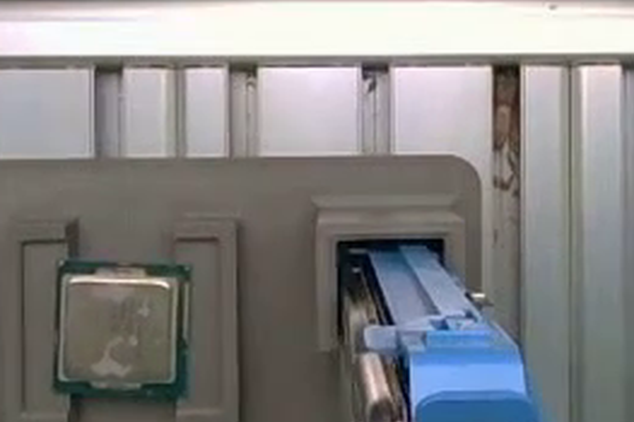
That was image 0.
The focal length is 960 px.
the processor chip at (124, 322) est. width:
3.6 centimetres
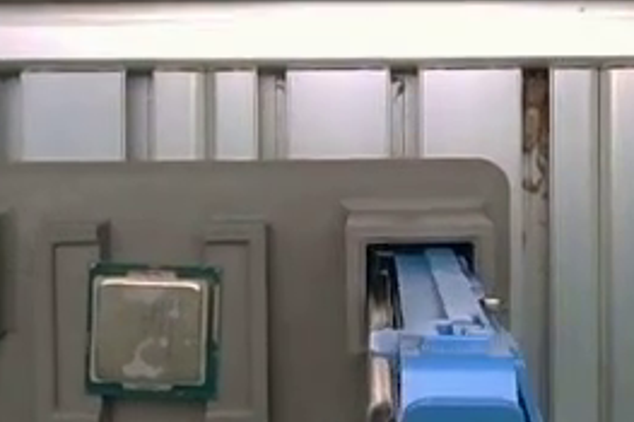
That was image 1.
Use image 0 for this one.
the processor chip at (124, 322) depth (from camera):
26.5 centimetres
